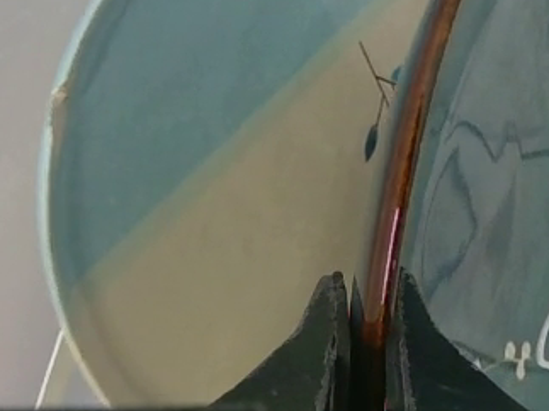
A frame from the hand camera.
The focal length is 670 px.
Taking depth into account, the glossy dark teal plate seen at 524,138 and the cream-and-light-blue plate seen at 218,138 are 9.5 cm apart.
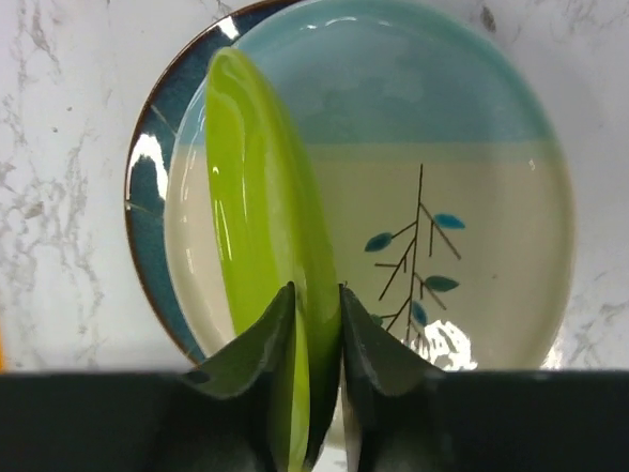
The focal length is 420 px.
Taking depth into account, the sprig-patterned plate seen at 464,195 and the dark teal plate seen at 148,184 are 17.7 cm apart.
